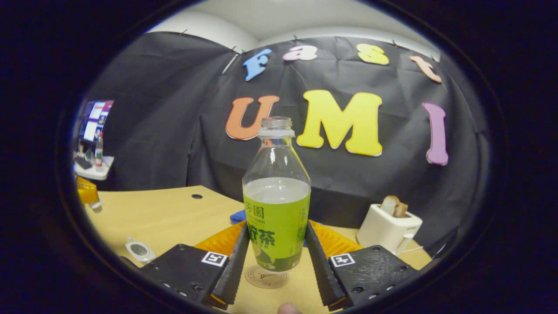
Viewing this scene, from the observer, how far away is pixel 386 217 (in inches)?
10.15

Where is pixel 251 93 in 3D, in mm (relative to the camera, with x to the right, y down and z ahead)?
(-186, -477, 777)

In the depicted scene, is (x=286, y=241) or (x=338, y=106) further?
(x=338, y=106)

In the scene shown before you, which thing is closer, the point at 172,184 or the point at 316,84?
the point at 316,84

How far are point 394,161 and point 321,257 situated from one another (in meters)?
0.51

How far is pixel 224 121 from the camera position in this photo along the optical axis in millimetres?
801

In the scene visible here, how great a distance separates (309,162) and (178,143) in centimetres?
86.3

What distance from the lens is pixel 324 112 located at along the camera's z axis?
1.803ft

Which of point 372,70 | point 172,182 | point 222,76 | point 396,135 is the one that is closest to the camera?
point 396,135

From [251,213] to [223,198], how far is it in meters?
0.63

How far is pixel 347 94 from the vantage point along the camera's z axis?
0.52 metres

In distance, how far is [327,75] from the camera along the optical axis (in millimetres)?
581

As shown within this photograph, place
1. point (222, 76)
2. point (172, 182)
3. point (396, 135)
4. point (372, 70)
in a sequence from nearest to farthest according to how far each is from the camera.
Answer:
1. point (396, 135)
2. point (372, 70)
3. point (172, 182)
4. point (222, 76)

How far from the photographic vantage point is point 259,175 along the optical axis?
0.11 metres

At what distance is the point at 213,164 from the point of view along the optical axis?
2.519 feet

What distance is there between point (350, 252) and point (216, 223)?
0.45 m

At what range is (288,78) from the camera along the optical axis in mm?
685

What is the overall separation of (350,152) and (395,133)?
0.22 meters

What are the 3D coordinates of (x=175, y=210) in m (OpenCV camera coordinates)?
(-0.387, 0.210, 0.376)

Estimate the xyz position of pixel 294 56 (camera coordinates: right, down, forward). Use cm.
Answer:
(10.0, -83.1, 71.7)

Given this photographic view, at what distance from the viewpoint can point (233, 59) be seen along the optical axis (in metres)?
1.03

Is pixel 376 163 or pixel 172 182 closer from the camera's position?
pixel 376 163

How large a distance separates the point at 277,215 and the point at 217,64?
1.47 m
